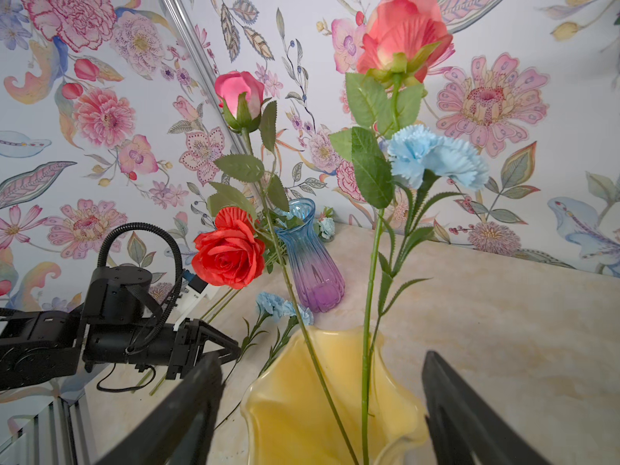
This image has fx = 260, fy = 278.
> Does the stem at (x=245, y=133) lie closer than 20 inches to the tips of the claw? Reply YES or NO.
YES
> Does the yellow vase lie closer than 14 inches to the tips of the claw? Reply YES or NO.
YES
> Does the blue bloom at (x=421, y=150) lie closer than 2 inches to the tips of the claw? Reply YES or NO.
NO
